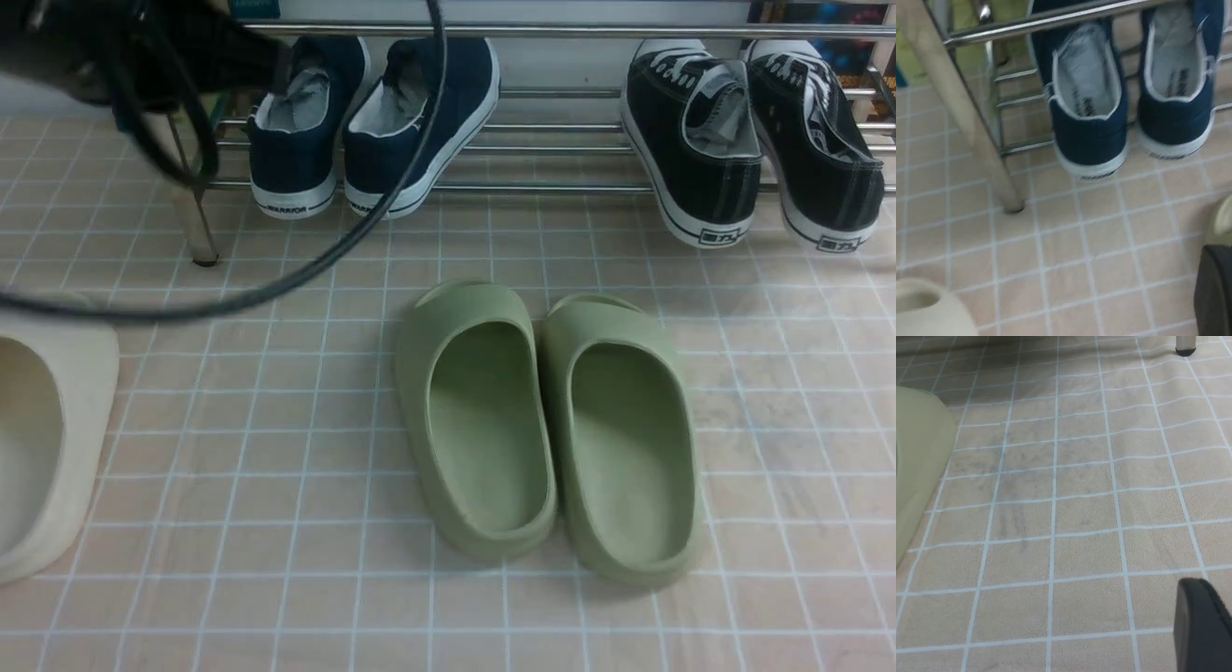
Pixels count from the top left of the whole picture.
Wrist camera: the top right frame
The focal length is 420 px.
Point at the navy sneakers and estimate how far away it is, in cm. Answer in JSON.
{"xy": [1090, 121], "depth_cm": 32.8}
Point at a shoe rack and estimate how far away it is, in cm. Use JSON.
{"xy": [959, 103], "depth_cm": 30.6}
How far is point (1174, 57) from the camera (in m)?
0.407
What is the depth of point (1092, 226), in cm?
45.7
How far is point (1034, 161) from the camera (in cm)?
50.7
